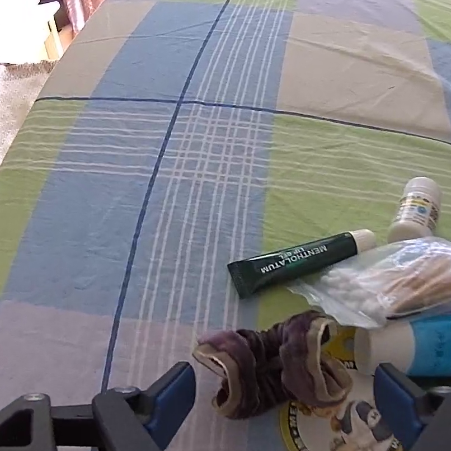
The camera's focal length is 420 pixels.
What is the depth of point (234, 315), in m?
0.216
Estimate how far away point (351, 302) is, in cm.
19.0
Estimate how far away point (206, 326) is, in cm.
21.0
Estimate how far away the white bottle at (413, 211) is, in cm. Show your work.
Actual size ≈ 2.5 cm
Edges: (397, 206), (437, 220)
Size in the image = √((437 − 397)² + (220 − 206)²) = 42 px
Distance = focal length × actual size ÷ size in the image = 420 × 2.5 ÷ 42 = 25.0 cm
